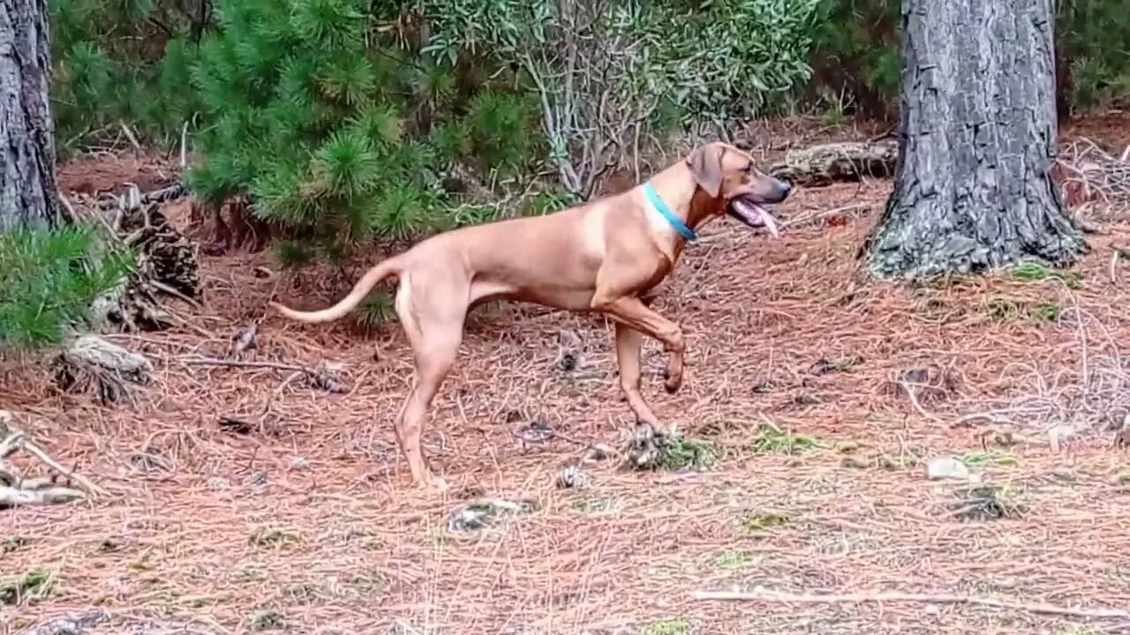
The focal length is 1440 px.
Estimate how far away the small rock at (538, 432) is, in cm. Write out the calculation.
Opposite edges: (518, 437), (550, 426)
Real size ≈ 13.0 cm
Apparent size = √((550 − 518)² + (437 − 426)²) = 34 px
Distance = focal length × real size ÷ apparent size = 1440 × 13.0 ÷ 34 = 550.6 cm
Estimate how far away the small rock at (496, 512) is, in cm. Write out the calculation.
Opposite edges: (448, 528), (534, 501)
Real size ≈ 25.3 cm
Apparent size = √((534 − 448)² + (528 − 501)²) = 90 px
Distance = focal length × real size ÷ apparent size = 1440 × 25.3 ÷ 90 = 404.8 cm
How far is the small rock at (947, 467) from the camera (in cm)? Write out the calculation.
Opposite edges: (925, 470), (968, 470)
Real size ≈ 12.8 cm
Apparent size = 968 − 925 = 43 px
Distance = focal length × real size ÷ apparent size = 1440 × 12.8 ÷ 43 = 428.7 cm
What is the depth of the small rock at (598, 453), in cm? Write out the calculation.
Opposite edges: (583, 457), (616, 450)
Real size ≈ 11.5 cm
Apparent size = √((616 − 583)² + (457 − 450)²) = 34 px
Distance = focal length × real size ÷ apparent size = 1440 × 11.5 ÷ 34 = 487.1 cm
